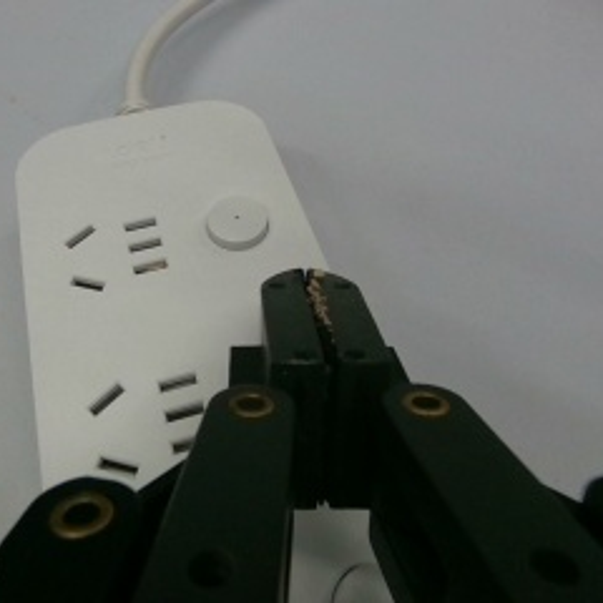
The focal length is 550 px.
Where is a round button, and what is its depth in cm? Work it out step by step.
Position in the image: (237, 227)
Edge pixels: (207, 223), (267, 223)
Span in the image = 267 − 207 = 60 px
Physical span ≈ 1.4 cm
Depth = focal length × physical span ÷ span in the image = 550 × 1.4 ÷ 60 = 12.8 cm
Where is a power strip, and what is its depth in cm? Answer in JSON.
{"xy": [129, 290], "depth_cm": 11.9}
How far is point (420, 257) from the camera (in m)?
0.16
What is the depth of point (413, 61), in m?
0.21
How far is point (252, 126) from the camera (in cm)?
14.7
